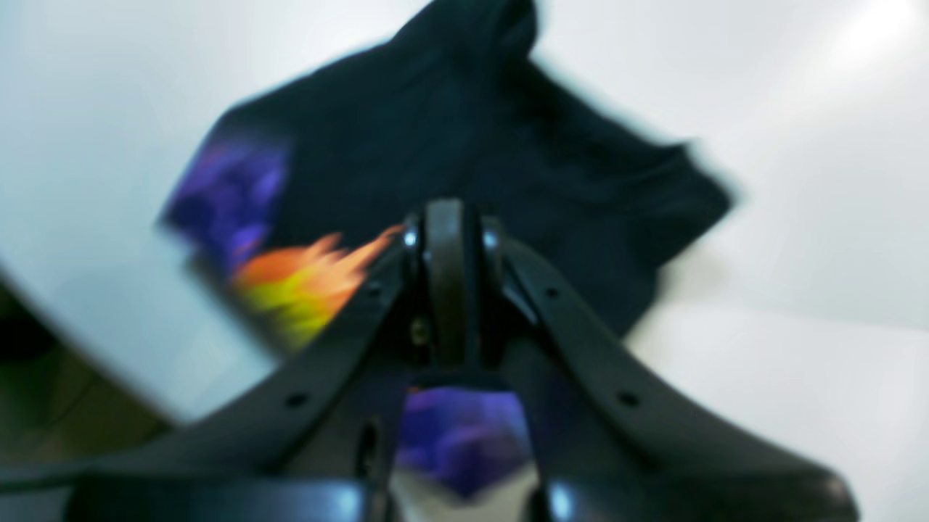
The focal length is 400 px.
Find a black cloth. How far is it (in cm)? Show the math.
Position in the image: (433, 117)
Opposite edges: (269, 93), (728, 204)
Size in pixels = sqrt((728 - 269)^2 + (204 - 93)^2) = 472 px
Real size ≈ 27.8 cm
Depth = focal length * real size / size in pixels = 400 * 27.8 / 472 = 23.6 cm
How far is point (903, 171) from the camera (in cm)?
25.9
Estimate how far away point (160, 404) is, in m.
0.194
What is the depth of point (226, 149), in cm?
21.9
